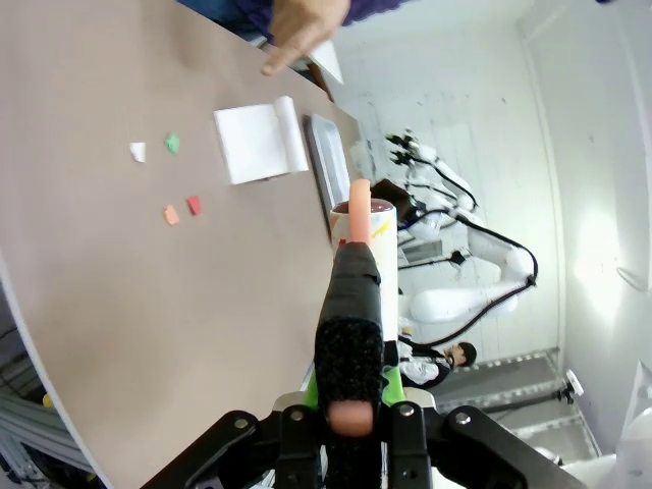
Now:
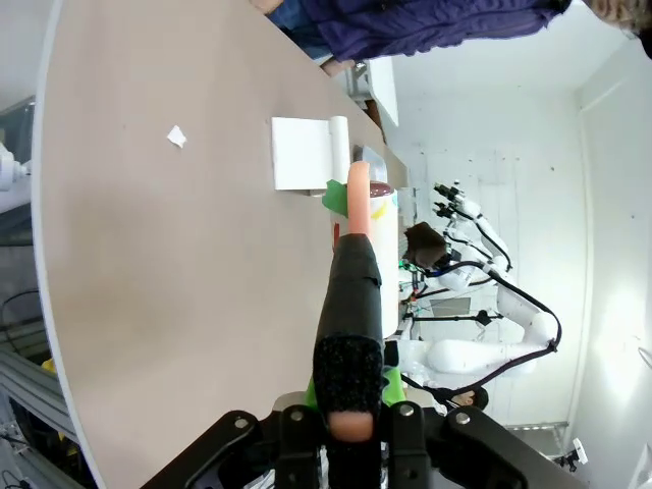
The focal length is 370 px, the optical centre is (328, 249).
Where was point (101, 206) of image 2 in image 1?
[66, 254]
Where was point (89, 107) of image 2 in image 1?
[30, 157]
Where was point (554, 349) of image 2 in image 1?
[533, 284]
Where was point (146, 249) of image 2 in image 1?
[118, 282]
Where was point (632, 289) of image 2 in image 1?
[601, 211]
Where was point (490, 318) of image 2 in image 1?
[464, 257]
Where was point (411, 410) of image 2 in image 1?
on the gripper
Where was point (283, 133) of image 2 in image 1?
[230, 126]
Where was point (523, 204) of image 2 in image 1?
[479, 140]
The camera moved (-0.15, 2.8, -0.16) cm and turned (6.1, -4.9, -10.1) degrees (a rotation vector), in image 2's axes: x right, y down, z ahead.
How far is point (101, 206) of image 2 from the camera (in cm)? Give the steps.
Match in image 1: (66, 254)
Lens distortion: too large to triangulate
Depth by eye ~ 23.3 cm
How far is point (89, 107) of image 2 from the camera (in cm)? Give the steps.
Match in image 1: (30, 157)
Lens distortion: too large to triangulate
Depth by eye ~ 21.5 cm
